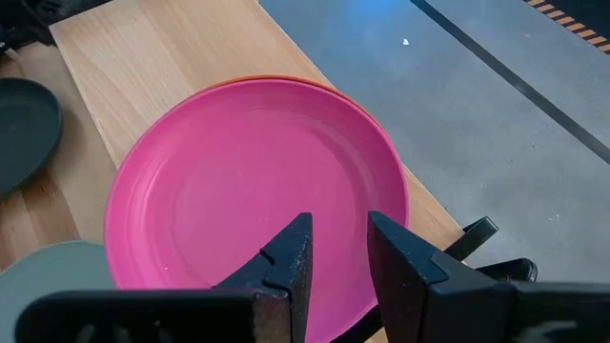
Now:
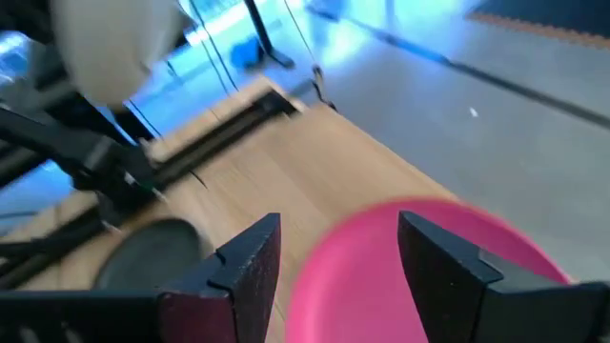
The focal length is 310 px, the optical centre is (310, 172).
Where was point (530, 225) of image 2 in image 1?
[428, 159]
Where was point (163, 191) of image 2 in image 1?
[16, 49]
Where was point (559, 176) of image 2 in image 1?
[463, 121]
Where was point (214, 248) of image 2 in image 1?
[82, 121]
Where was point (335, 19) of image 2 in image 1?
out of view
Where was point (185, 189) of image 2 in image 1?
[51, 49]
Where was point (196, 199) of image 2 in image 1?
[66, 63]
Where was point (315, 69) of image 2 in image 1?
out of view
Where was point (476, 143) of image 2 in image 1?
[403, 77]
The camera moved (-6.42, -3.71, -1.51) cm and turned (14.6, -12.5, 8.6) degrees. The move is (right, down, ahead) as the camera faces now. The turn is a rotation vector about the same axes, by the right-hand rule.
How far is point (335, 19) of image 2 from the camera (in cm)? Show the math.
In image 1: out of view, so can't triangulate
Depth by eye ≈ 281.8 cm
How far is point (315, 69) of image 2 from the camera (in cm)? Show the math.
In image 1: out of view, so can't triangulate
Depth by eye ≈ 233.4 cm
